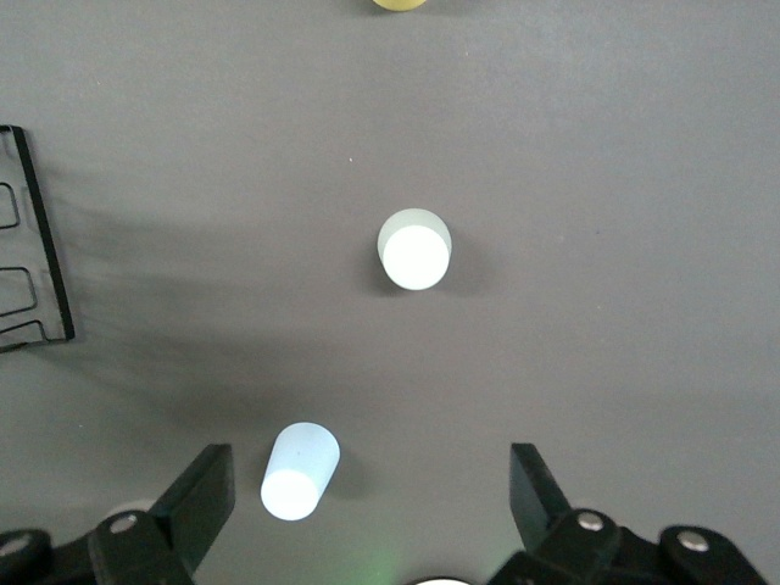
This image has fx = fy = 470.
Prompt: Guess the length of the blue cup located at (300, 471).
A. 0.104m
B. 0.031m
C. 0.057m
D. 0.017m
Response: A

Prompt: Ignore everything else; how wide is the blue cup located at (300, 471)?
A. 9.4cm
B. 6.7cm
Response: B

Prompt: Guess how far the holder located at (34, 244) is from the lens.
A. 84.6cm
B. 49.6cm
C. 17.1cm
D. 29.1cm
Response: B

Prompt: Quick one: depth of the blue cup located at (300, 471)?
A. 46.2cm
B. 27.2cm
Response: A

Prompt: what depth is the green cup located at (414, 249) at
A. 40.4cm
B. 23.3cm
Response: A

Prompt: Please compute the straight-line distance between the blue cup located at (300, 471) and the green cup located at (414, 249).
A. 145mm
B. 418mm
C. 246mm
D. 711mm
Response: C

